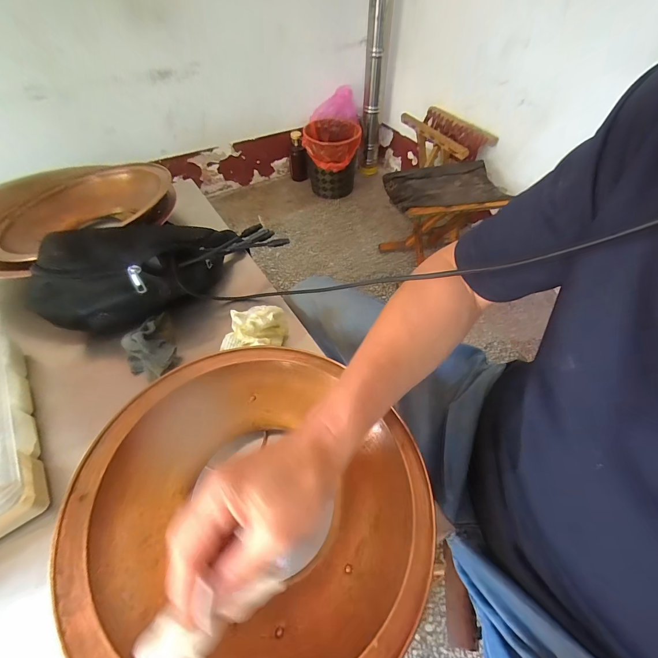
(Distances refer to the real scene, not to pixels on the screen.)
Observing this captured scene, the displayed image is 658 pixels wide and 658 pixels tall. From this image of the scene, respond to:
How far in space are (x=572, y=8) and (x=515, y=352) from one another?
88.0 cm

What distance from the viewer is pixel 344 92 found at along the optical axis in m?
1.302

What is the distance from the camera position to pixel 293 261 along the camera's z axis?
1.221 m

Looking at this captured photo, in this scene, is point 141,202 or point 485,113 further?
point 485,113

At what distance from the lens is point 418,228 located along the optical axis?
108.6cm

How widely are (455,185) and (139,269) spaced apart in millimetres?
937

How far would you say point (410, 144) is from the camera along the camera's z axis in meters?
1.436

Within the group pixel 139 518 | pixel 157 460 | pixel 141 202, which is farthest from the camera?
pixel 141 202

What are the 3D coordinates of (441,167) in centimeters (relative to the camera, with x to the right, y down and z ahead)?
(35.5, -50.8, 102.0)

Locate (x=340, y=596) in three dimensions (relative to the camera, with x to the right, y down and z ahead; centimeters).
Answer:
(0.9, 21.3, 25.8)

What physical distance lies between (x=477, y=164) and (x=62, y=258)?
3.727ft

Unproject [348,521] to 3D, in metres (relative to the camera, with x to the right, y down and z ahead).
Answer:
(0.018, 0.181, 0.305)

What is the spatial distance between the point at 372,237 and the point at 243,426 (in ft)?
3.691

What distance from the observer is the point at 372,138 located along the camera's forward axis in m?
1.511

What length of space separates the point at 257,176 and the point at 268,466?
1.568 meters

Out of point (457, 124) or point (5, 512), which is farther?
point (457, 124)

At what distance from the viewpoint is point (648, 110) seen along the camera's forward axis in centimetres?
19.4

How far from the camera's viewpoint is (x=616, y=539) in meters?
0.225

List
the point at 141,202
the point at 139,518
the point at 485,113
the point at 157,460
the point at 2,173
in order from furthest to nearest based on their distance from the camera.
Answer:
the point at 2,173 → the point at 485,113 → the point at 141,202 → the point at 157,460 → the point at 139,518

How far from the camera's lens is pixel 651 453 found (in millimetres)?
206

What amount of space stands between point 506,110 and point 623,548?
3.909 ft

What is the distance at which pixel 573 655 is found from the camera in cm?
25.8

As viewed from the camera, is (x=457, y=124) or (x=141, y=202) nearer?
(x=141, y=202)
